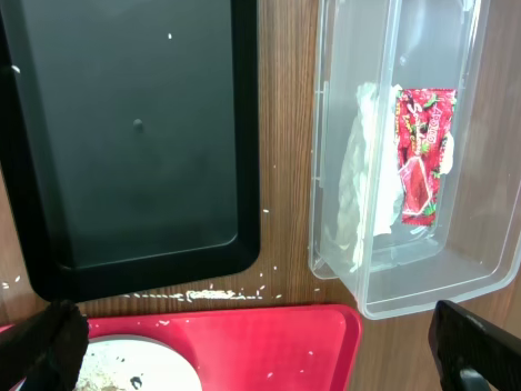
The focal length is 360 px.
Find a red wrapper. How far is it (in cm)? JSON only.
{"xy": [424, 103], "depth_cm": 33.5}
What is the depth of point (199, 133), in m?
0.315
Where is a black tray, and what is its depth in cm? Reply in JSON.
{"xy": [120, 96], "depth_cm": 28.6}
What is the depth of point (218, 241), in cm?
35.3
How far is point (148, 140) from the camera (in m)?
0.303
